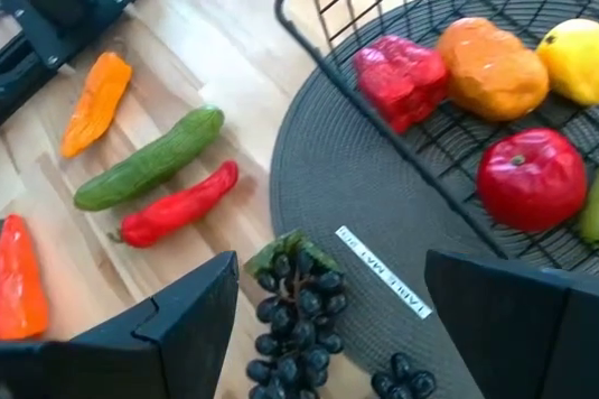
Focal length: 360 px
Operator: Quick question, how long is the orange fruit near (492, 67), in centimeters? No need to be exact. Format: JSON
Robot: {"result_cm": 9}
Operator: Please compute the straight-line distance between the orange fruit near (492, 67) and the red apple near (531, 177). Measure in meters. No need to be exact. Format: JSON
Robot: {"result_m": 0.09}
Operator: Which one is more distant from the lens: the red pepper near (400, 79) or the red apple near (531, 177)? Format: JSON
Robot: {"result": "red pepper"}
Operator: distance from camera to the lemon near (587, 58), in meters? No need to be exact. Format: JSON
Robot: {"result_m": 0.25}
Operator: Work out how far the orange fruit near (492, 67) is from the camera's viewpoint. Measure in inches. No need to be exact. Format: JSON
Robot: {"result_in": 10}
